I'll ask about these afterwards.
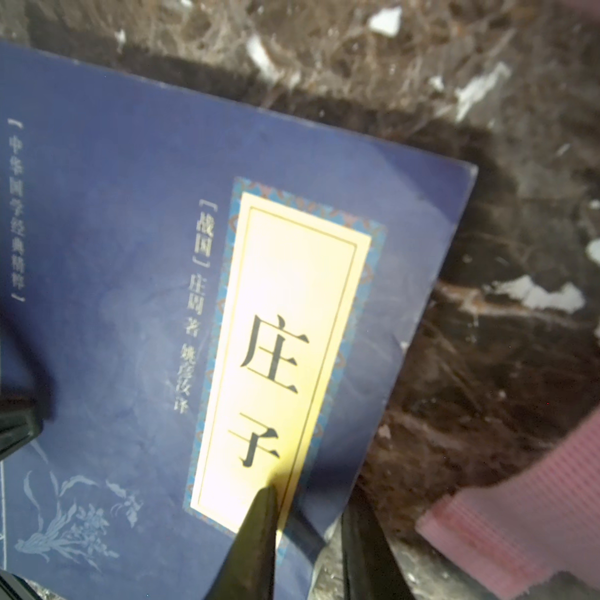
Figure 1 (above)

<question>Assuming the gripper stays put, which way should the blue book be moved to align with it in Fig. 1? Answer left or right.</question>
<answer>right</answer>
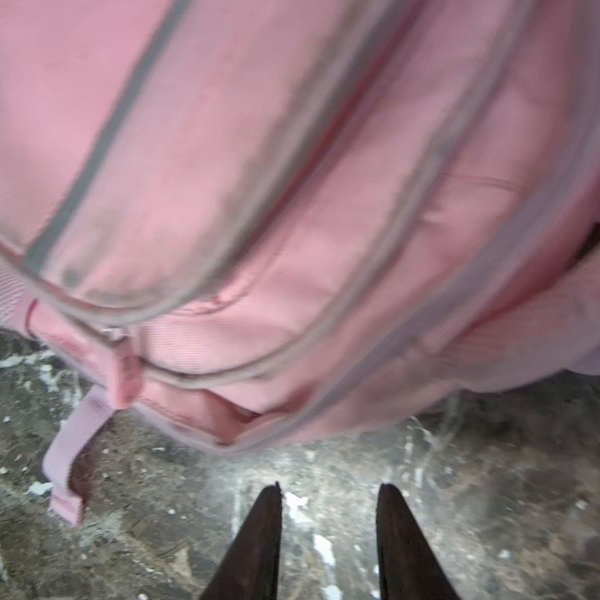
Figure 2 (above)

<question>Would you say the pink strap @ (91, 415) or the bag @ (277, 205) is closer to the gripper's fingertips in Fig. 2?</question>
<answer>bag</answer>
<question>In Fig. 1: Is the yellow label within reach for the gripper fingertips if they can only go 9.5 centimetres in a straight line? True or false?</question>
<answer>True</answer>
